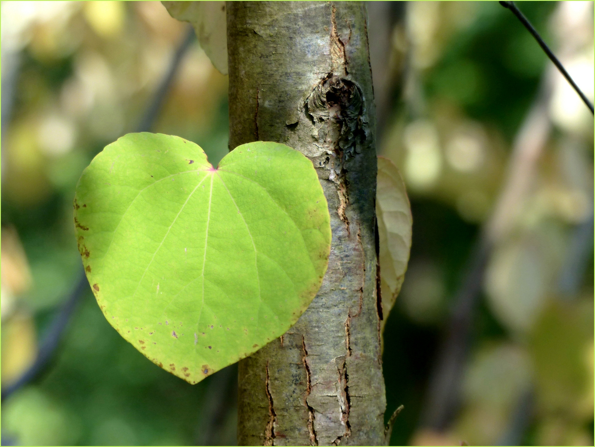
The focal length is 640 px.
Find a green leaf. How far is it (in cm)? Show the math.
Position in the image: (201, 247)
Edge pixels: (76, 225), (326, 268)
Size in pixels = √((326 − 76)² + (268 − 225)²) = 254 px
Actual size ≈ 6.5 cm
Depth = focal length × actual size ÷ size in pixels = 640 × 6.5 ÷ 254 = 16.4 cm
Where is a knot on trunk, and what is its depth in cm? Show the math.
Position in the image: (337, 113)
Edge pixels: (329, 73), (346, 159)
Size in pixels = √((346 − 329)² + (159 − 73)²) = 88 px
Actual size ≈ 2.5 cm
Depth = focal length × actual size ÷ size in pixels = 640 × 2.5 ÷ 88 = 18.2 cm
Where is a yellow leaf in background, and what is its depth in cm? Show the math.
Position in the image: (391, 231)
Edge pixels: (383, 328), (388, 159)
Size in pixels = √((388 − 383)² + (328 − 159)²) = 169 px
Actual size ≈ 5.6 cm
Depth = focal length × actual size ÷ size in pixels = 640 × 5.6 ÷ 169 = 21.2 cm
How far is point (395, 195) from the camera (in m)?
0.21
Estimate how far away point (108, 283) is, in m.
0.16
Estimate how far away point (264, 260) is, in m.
0.16
